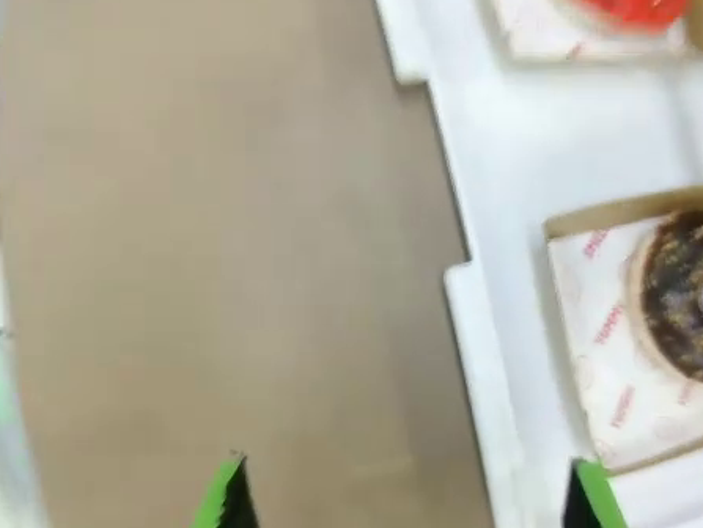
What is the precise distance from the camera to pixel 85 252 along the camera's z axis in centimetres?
30.1

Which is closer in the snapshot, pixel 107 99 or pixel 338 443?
pixel 338 443

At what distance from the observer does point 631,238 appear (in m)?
0.278

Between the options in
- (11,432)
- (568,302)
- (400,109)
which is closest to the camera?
(568,302)

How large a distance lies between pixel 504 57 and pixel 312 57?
0.350 feet

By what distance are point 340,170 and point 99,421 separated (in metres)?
0.192

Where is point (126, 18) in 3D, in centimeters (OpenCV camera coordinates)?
(-14.2, -15.6, 31.7)

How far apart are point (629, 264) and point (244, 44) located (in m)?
0.246

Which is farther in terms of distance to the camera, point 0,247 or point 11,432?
point 11,432

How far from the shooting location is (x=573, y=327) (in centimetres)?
27.3

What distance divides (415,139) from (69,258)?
20.5cm

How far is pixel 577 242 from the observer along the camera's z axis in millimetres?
279

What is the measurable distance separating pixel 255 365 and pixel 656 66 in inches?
11.36

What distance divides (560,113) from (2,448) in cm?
50.7

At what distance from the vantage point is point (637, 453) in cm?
26.1

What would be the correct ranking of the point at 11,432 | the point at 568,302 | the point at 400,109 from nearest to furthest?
1. the point at 568,302
2. the point at 400,109
3. the point at 11,432

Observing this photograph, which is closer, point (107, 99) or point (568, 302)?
point (568, 302)

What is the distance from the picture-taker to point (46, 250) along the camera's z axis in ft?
0.992

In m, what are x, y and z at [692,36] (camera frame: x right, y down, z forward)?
(0.197, -0.140, 0.275)

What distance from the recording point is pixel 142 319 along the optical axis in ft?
0.966

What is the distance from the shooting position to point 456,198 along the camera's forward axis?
276 mm

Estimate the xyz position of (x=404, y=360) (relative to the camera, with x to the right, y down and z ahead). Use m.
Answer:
(0.027, 0.049, 0.285)

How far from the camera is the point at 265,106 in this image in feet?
0.999
